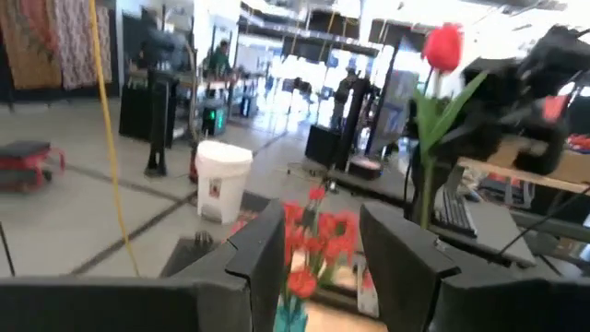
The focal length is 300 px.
**Question:** If the red tulip near [443, 45] were shoved to the right across the picture, would it head toward the edge or the middle?
**Answer:** The edge

**Question:** With y measured upward from the image's bottom edge, is the y of the green stem near [429, 162] greater than the y of the red tulip near [443, 45]?
**Answer:** No

**Question:** Moving the red tulip near [443, 45] which way, left or right, would make it more off-centre in the picture?
**Answer:** Right

**Question:** With a dark bar growing down from the image's top, would the red tulip near [443, 45] stay uncovered longer than the green stem near [429, 162]?
**Answer:** No

